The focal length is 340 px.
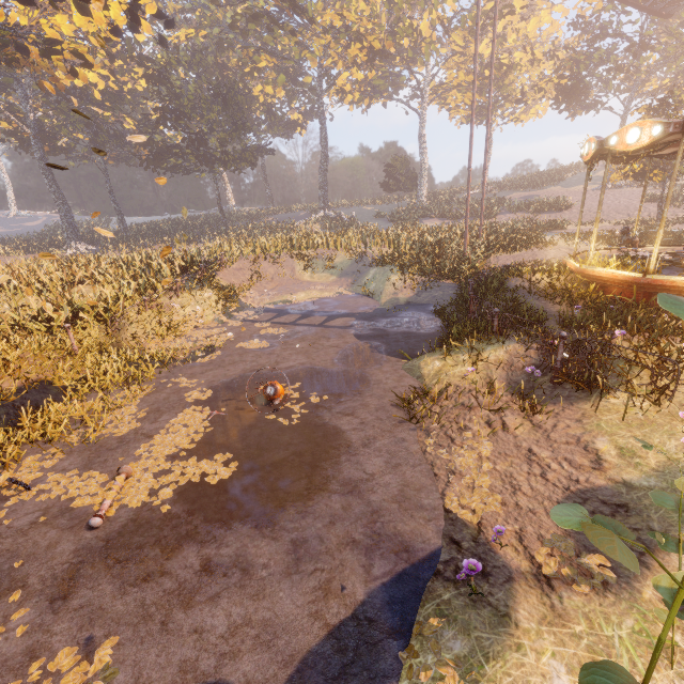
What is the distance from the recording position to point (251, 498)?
5156 millimetres

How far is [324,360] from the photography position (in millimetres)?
9867

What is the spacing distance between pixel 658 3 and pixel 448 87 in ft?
70.0

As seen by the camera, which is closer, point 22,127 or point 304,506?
point 304,506

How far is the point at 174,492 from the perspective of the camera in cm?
539

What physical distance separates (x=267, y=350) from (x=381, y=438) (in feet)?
19.1

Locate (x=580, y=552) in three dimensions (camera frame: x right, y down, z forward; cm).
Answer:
(271, 238, 387)

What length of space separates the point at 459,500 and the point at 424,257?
13.3m

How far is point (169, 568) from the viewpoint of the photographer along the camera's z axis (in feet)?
13.8

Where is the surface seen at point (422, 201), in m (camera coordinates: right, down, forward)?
(10.30, -17.94, 43.66)

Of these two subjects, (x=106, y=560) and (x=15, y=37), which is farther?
(x=15, y=37)

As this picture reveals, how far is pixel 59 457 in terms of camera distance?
641 cm

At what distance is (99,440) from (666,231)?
26.5 metres

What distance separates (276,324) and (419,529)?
10.3m

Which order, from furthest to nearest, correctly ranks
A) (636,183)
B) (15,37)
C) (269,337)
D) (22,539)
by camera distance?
(636,183), (15,37), (269,337), (22,539)

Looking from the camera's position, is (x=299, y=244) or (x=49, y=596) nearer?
(x=49, y=596)

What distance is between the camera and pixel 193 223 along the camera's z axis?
47938 mm

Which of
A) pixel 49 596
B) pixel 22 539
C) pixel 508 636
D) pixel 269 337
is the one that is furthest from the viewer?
pixel 269 337

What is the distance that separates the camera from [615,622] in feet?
10.6

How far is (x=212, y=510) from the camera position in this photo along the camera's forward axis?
16.4 ft

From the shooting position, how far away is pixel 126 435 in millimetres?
6961

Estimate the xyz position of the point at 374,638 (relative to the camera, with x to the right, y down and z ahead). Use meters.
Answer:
(0.32, 2.91, 3.36)

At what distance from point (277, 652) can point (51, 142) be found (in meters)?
53.2
